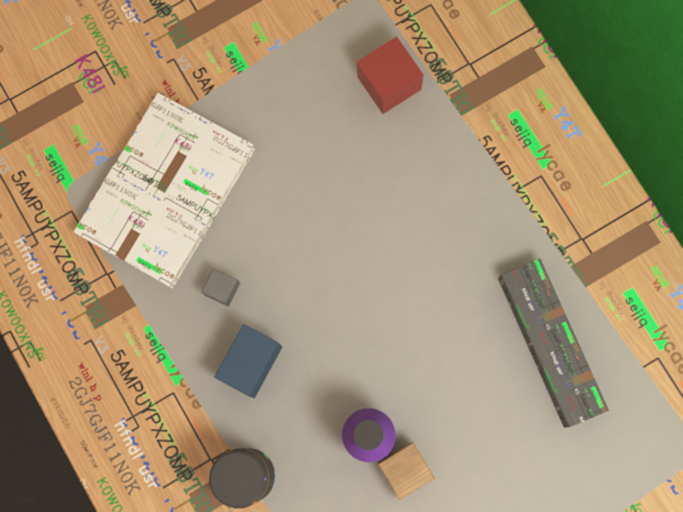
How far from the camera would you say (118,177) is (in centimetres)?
127.4

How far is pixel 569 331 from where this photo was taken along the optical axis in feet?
3.986

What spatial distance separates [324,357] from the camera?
49.35 inches

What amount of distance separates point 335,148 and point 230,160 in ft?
0.413

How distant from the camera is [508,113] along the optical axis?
1.295 meters

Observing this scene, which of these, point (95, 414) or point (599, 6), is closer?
point (95, 414)

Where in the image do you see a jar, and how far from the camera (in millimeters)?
[242, 477], 1126 millimeters

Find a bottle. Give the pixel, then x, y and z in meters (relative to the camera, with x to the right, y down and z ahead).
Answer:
(368, 435), at (0.027, 0.181, 1.100)

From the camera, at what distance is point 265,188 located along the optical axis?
1.288 meters

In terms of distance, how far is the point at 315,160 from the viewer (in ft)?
4.239

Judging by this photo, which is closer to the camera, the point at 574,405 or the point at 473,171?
the point at 574,405

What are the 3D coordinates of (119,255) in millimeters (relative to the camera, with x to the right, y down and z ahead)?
(-256, 0, 1259)

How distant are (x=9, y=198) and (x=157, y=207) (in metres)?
0.183

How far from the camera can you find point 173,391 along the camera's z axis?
1.253m

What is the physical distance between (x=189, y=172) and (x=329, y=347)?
26.0 cm

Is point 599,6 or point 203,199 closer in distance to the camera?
point 203,199

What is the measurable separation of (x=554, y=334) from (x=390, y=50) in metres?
0.372

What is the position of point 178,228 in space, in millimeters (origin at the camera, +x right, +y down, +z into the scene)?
(-189, -32, 1262)

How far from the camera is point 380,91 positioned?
1.246 meters
